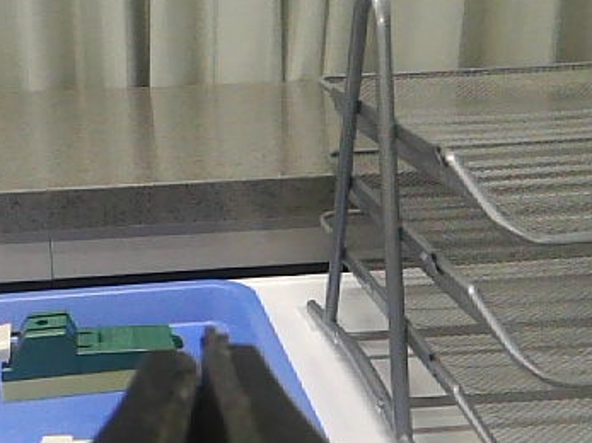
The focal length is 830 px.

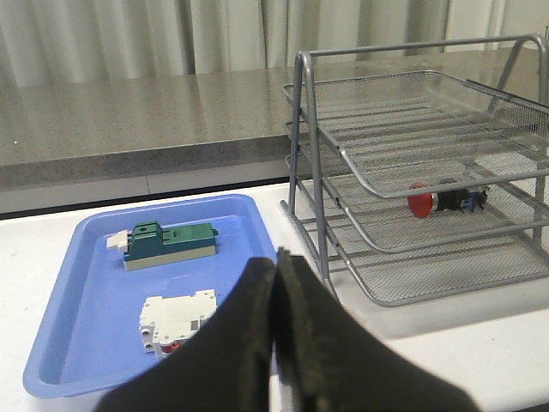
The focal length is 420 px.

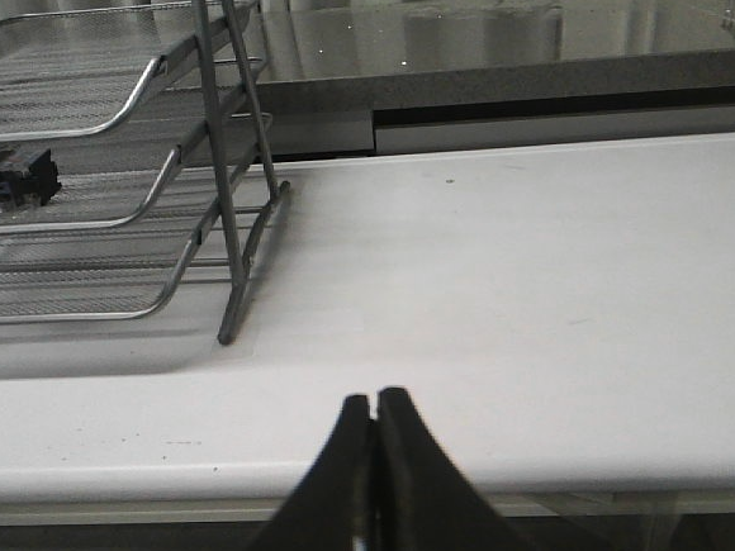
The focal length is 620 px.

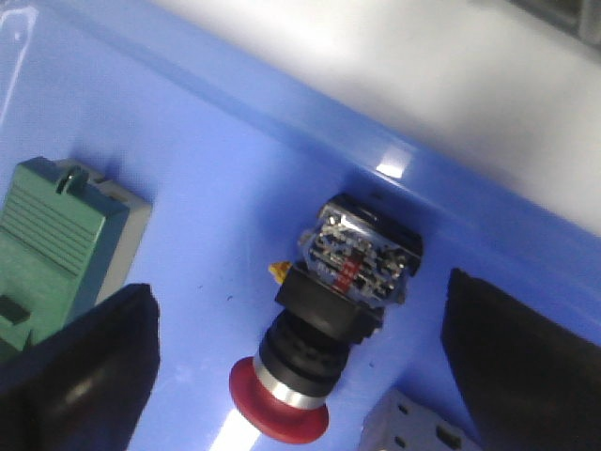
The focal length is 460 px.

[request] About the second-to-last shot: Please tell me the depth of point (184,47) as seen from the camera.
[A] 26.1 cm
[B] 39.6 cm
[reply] B
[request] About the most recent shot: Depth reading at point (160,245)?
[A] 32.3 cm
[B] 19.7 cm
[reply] B
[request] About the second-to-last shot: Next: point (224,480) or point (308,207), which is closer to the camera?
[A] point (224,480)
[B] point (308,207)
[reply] A
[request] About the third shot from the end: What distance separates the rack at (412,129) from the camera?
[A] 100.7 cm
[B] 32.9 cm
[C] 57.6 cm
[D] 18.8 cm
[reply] C
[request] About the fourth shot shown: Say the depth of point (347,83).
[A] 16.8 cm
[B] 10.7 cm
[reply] A
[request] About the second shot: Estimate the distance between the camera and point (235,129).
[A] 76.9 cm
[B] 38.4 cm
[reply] A
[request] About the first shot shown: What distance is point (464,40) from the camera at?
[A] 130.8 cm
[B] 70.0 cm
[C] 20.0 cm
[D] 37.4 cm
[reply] A
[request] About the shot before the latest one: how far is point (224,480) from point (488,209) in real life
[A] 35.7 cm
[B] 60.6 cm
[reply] A
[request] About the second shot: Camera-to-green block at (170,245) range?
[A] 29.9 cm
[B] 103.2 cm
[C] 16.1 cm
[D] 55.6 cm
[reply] D
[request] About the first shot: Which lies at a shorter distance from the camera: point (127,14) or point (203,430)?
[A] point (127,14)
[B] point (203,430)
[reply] B
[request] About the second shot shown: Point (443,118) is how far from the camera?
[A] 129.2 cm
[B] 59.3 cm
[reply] B
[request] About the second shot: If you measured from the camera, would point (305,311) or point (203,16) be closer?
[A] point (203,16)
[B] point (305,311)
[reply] B
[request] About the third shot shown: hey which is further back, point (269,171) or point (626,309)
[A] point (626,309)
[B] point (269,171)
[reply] B
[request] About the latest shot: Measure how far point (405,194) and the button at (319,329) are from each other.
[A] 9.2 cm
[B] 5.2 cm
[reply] B
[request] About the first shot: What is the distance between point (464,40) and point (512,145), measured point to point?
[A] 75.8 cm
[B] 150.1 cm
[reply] A
